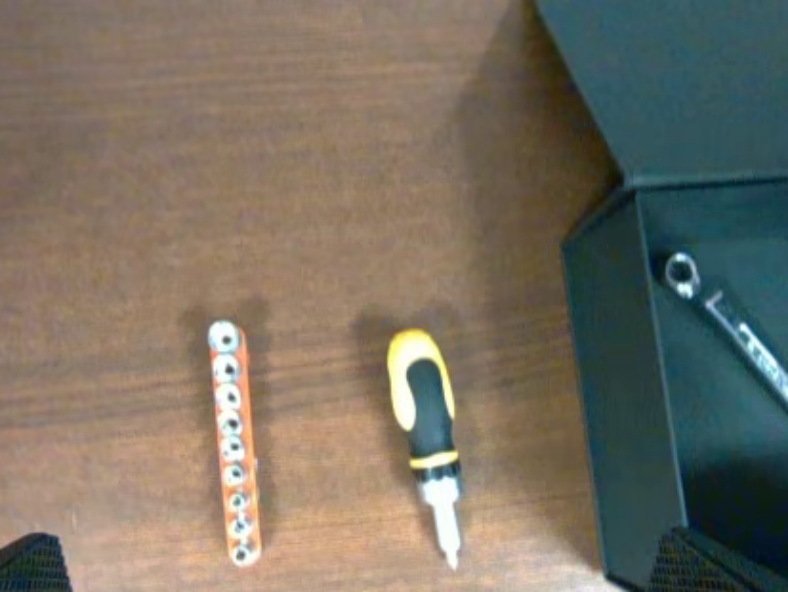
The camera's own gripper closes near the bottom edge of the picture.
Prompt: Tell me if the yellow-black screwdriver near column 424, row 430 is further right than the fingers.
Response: yes

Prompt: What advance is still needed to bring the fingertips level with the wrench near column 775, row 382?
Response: 0.216 m

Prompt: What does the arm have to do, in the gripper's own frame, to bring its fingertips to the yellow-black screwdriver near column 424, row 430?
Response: right by 0.030 m, down by 0.097 m and forward by 0.182 m

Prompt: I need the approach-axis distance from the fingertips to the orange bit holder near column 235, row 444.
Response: 0.186 m

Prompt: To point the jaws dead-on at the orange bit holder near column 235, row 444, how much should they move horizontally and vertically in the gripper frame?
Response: left by 0.064 m and down by 0.108 m

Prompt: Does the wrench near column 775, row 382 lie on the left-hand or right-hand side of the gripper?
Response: right

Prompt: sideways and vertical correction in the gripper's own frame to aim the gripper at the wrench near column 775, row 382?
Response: right by 0.220 m and down by 0.090 m

